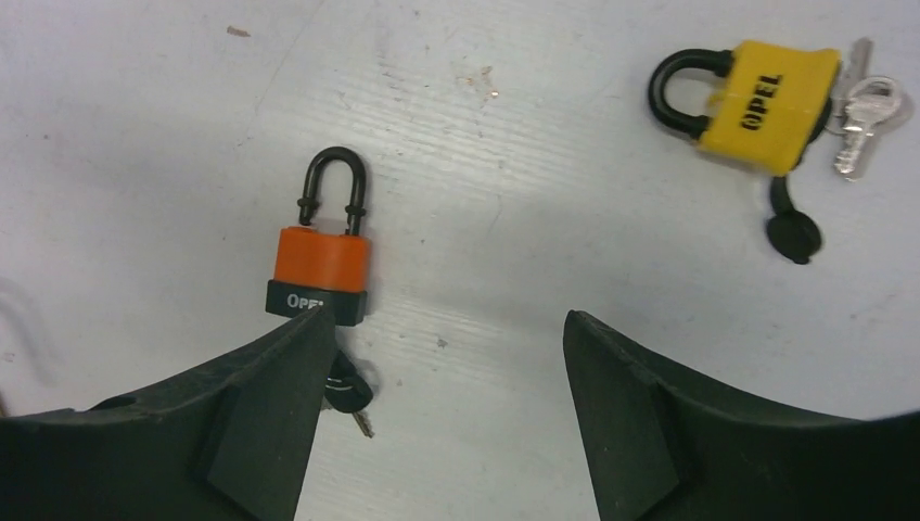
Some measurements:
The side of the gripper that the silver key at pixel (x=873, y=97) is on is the right.
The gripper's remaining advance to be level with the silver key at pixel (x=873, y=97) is 99 millimetres.
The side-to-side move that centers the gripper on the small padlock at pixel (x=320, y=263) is 60 millimetres left.
